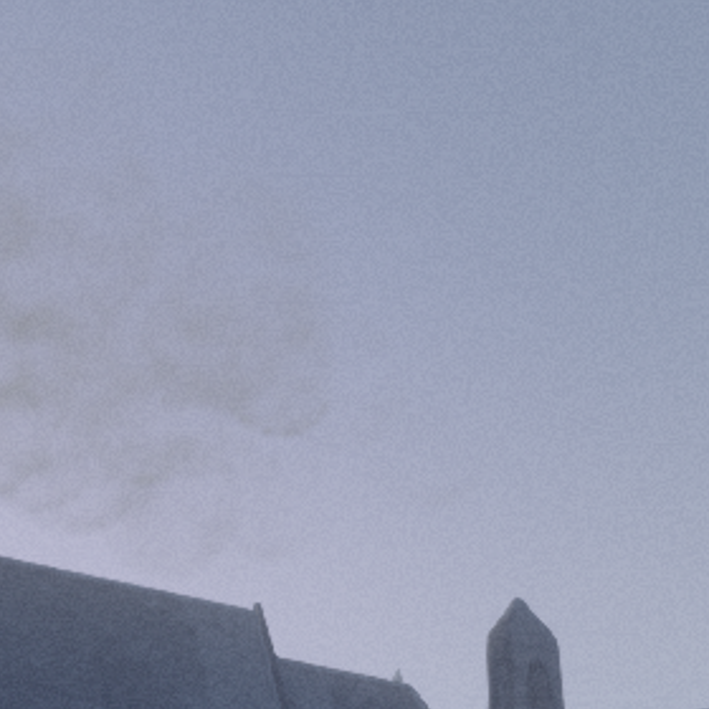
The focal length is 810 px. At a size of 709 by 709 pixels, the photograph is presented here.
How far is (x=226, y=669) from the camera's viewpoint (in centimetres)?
2383

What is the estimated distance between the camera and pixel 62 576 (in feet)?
80.3

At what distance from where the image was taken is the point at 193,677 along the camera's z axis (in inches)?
899

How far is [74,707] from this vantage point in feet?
64.3

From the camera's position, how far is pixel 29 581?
77.1 feet

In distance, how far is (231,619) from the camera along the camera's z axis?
86.5 feet

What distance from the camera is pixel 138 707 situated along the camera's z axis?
2065 cm

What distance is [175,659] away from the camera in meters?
23.2
